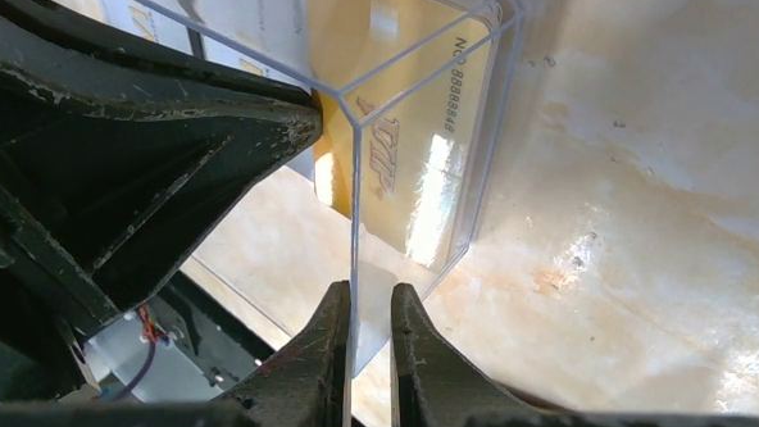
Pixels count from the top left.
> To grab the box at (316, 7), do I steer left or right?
left
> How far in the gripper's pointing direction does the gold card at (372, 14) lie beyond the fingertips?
5 centimetres
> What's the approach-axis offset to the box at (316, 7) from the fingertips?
6 centimetres
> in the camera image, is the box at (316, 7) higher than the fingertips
yes
